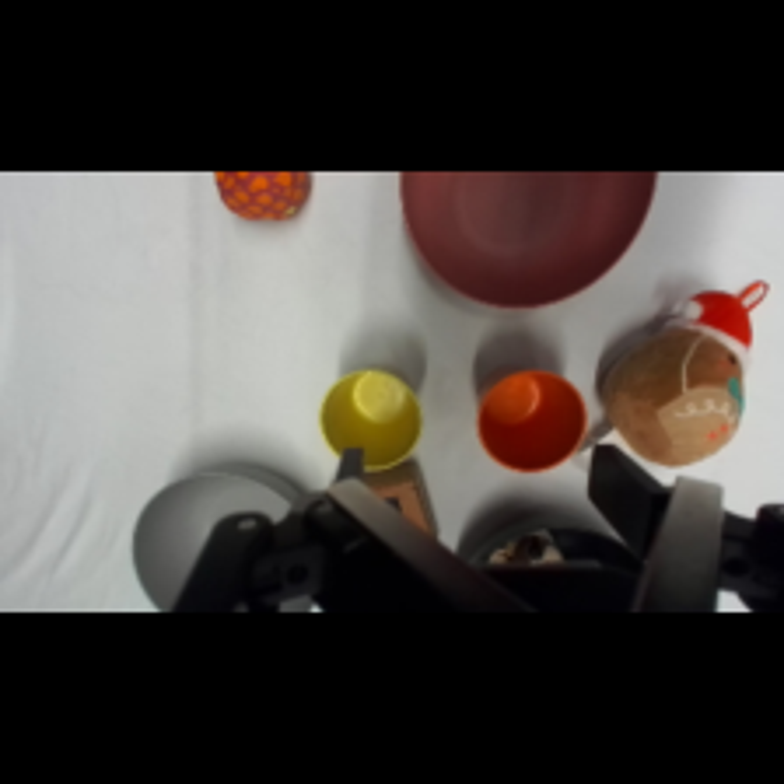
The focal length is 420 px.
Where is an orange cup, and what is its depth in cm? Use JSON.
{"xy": [530, 421], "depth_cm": 38.1}
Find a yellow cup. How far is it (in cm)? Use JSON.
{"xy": [372, 411], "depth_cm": 39.5}
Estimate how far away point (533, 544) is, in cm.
39.8
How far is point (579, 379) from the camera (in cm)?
38.1
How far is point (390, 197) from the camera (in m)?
0.36
